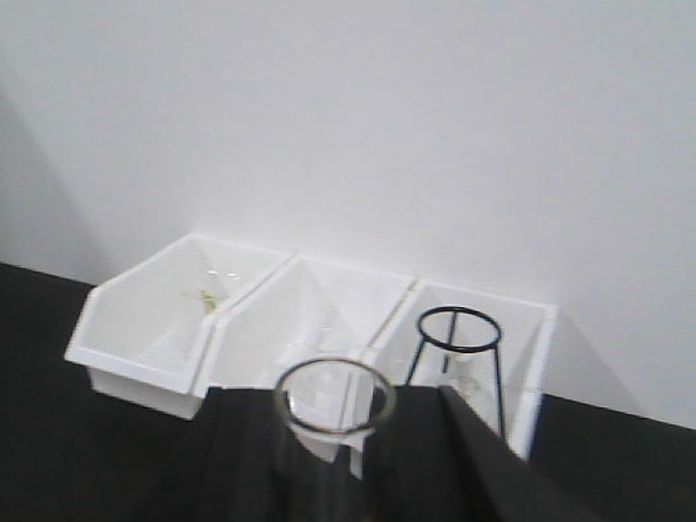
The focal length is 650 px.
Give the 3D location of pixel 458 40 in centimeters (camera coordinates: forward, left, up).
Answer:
(65.0, -10.9, 22.0)

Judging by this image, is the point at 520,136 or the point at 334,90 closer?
the point at 520,136

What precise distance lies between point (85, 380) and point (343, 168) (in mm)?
387

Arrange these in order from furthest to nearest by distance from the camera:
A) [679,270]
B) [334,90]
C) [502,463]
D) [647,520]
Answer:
[334,90]
[679,270]
[647,520]
[502,463]

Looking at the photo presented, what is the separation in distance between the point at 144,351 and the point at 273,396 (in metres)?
0.728

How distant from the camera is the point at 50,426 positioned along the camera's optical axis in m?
0.667

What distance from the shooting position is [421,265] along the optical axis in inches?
29.93

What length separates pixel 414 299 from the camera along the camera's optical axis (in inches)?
28.14

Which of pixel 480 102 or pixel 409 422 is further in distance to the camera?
pixel 480 102

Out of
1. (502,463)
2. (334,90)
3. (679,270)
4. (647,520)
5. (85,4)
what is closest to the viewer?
(502,463)

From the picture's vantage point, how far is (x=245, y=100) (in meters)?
0.759

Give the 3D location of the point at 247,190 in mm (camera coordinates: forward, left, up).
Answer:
(805, 127, 88)

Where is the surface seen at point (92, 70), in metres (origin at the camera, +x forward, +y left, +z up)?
(0.821, 0.326, 0.244)

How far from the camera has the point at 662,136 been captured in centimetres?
61.9

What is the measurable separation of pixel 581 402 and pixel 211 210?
1.659 ft

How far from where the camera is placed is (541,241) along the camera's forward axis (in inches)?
27.48

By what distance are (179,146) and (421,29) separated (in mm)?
339

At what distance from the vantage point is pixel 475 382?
64.5 cm

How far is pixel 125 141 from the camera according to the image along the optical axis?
0.843m

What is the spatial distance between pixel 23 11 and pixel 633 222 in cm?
77.5

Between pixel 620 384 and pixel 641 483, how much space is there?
0.122 m

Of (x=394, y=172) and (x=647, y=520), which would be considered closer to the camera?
(x=647, y=520)

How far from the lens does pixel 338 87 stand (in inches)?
28.06
